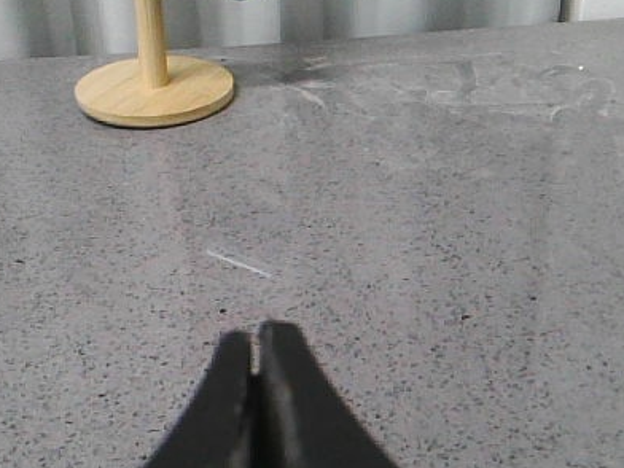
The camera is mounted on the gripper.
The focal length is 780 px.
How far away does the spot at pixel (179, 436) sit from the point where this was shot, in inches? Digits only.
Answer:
3.3
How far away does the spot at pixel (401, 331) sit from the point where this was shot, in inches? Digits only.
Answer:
14.4
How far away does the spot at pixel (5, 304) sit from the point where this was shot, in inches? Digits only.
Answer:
15.3
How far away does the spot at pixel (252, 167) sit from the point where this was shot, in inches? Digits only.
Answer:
20.2
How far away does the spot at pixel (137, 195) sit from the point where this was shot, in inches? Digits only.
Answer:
19.1
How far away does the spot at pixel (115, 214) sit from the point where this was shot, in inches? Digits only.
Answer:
18.3
